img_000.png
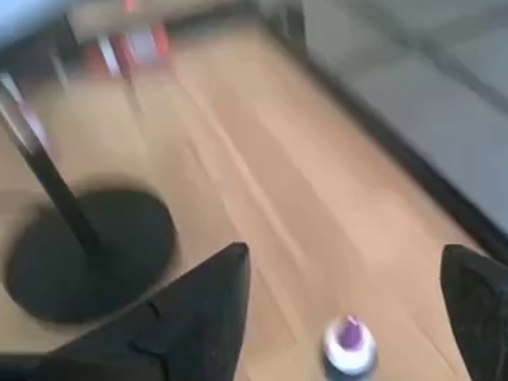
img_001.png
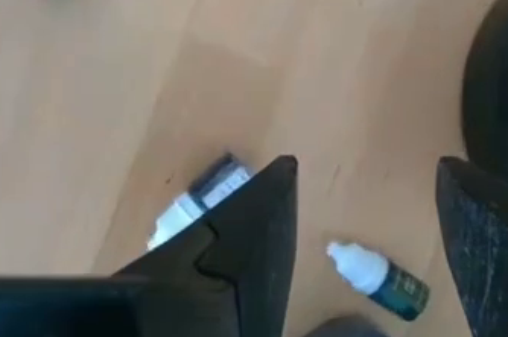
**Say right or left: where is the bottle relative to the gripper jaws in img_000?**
Right

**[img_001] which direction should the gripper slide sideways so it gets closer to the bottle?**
Right

